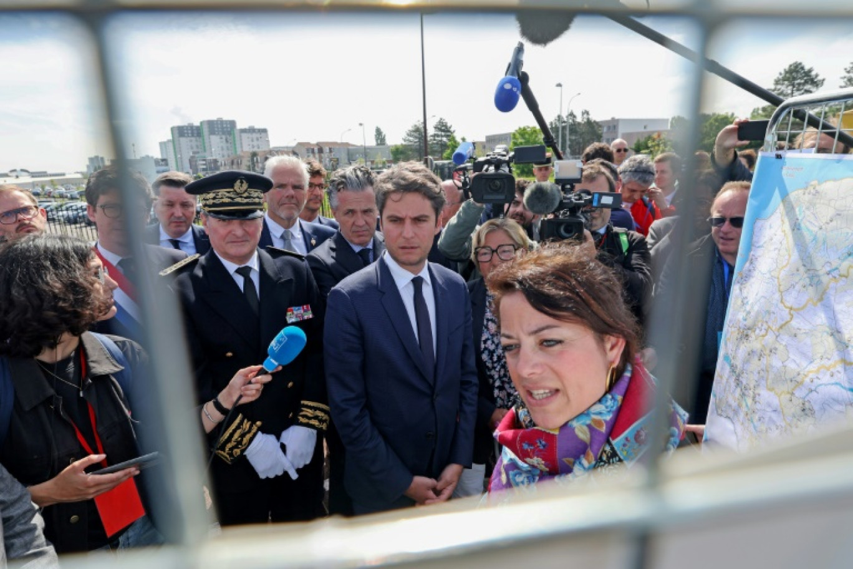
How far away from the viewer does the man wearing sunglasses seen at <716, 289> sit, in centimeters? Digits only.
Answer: 207.5
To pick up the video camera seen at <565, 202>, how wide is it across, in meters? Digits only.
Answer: 0.294
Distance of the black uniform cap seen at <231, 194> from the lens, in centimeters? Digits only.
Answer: 191.2
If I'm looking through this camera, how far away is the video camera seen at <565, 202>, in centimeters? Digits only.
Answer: 227.0
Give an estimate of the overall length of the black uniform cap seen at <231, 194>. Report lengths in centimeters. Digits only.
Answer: 25.4
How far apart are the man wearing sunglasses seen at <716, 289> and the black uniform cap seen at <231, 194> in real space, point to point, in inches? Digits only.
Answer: 63.6
